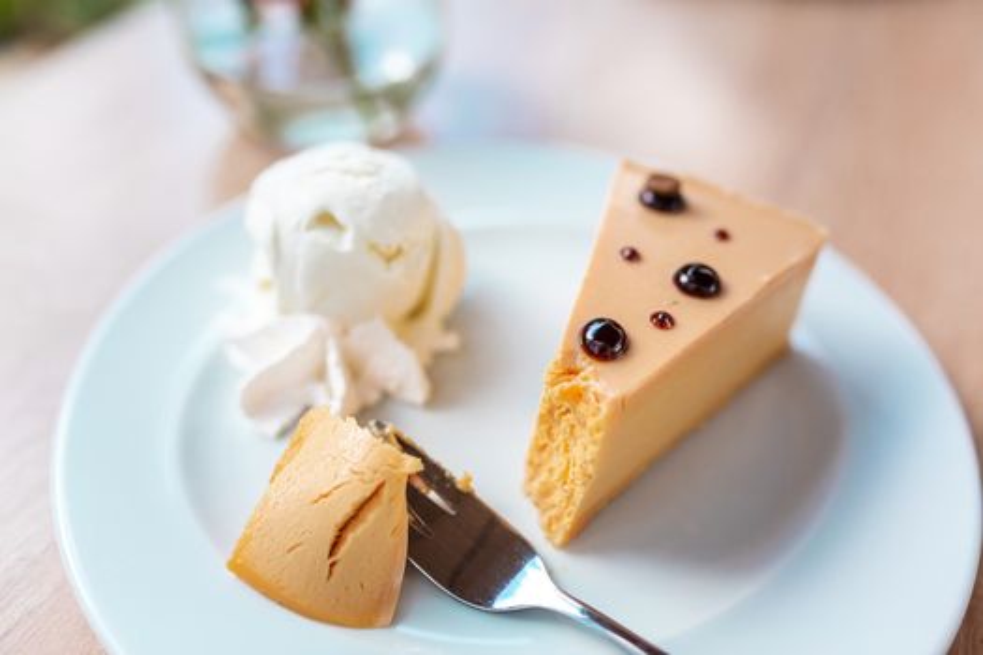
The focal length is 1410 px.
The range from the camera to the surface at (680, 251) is 33.6 centimeters.
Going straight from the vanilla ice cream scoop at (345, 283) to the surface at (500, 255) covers 5.6 centimeters.
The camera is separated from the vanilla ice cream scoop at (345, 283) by 33.9 centimeters.
